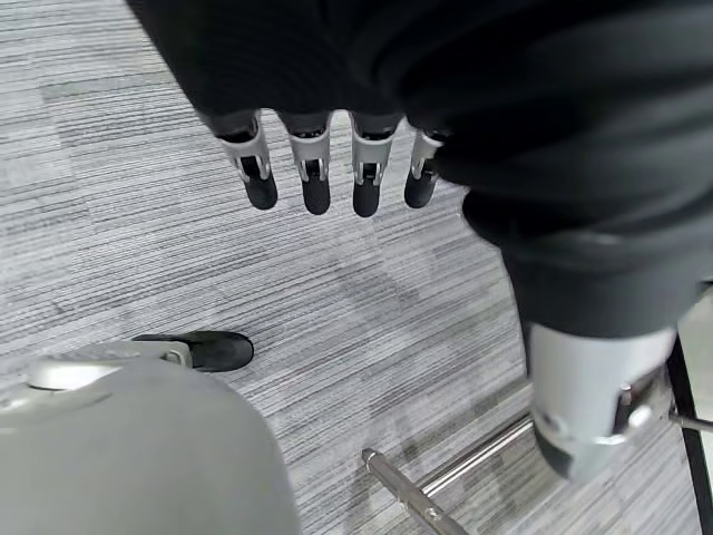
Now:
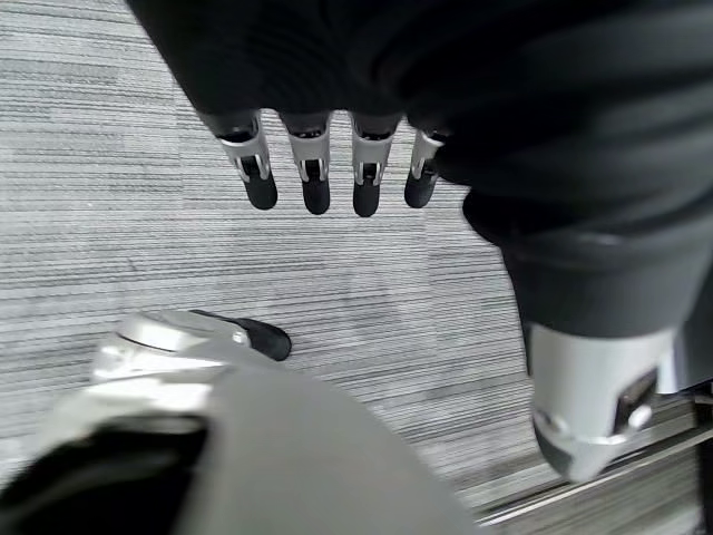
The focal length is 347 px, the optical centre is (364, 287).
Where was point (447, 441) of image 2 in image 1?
[429, 393]
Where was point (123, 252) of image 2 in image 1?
[43, 296]
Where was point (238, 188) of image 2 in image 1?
[151, 197]
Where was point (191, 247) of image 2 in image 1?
[117, 272]
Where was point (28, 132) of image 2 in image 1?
out of view
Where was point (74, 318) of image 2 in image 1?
[13, 376]
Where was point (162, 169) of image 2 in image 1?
[59, 197]
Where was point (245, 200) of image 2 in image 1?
[162, 208]
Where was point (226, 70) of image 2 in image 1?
on the gripper
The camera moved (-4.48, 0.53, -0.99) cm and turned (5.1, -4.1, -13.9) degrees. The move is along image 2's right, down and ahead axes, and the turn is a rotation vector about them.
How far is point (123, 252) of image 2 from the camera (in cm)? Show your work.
In image 1: (43, 296)
Lens distortion: small
Corrected for the turn = (43, 296) rotated by (-5.1, 4.1, 13.9) degrees = (90, 255)
Parallax in x = 90 - 123 = -33 px
Pixels from centre = 90 - 364 = -274 px
Depth = (focal length * move right - pixels from centre * move ahead) / parallax = (347 * (-4.48) - (-274) * (-0.99)) / (-33) = (-1554.56 - 271.26) / (-33) = -1825.82 / (-33) = 55.3 cm
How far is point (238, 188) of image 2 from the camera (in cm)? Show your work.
In image 1: (151, 197)
Lens distortion: small
Corrected for the turn = (151, 197) rotated by (-5.1, 4.1, 13.9) degrees = (210, 189)
Parallax in x = 210 - 238 = -28 px
Pixels from centre = 210 - 364 = -154 px
Depth = (focal length * move right - pixels from centre * move ahead) / parallax = (347 * (-4.48) - (-154) * (-0.99)) / (-28) = (-1554.56 - 152.46) / (-28) = -1707.02 / (-28) = 61.0 cm
